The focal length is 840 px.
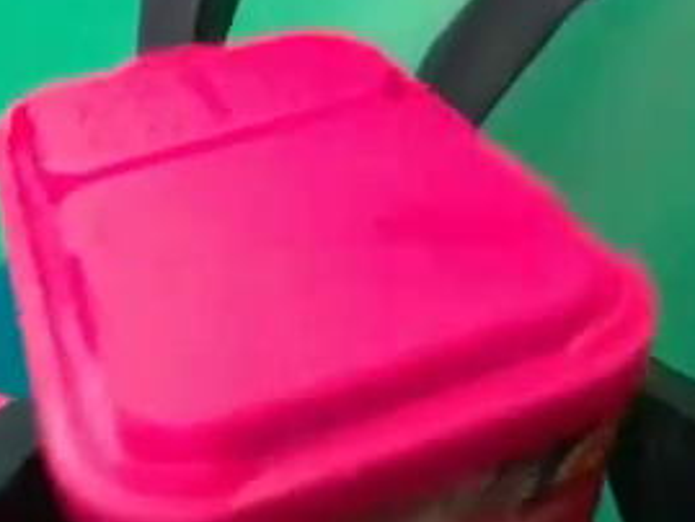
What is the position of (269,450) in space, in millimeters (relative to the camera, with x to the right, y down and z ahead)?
(-6, 14, 63)

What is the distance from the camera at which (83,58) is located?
10.05 inches

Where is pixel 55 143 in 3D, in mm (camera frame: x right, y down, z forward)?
(-29, -12, 81)

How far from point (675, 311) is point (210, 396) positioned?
0.209 meters

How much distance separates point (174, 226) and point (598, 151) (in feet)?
0.705

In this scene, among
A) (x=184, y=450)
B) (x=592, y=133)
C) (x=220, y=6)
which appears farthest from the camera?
(x=592, y=133)

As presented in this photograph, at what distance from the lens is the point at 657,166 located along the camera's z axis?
0.266 meters

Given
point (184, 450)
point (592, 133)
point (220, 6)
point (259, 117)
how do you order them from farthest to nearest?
point (592, 133), point (220, 6), point (259, 117), point (184, 450)

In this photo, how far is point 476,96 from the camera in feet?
0.353

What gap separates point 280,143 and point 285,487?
35 mm

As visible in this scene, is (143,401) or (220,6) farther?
(220,6)

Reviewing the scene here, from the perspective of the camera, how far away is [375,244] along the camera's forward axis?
0.074m

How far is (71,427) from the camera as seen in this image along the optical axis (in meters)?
0.066

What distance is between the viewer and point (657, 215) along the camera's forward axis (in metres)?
0.258

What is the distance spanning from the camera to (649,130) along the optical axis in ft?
0.890

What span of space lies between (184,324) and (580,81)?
23.5 cm

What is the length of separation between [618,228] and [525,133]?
4.0cm

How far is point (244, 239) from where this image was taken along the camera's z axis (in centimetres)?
7.3

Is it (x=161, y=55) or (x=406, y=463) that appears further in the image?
(x=161, y=55)

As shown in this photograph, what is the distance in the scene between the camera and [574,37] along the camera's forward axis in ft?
0.930

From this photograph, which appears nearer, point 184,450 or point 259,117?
point 184,450

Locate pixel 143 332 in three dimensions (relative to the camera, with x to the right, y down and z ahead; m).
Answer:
(-0.017, 0.006, 0.067)

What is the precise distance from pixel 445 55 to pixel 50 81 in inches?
7.02
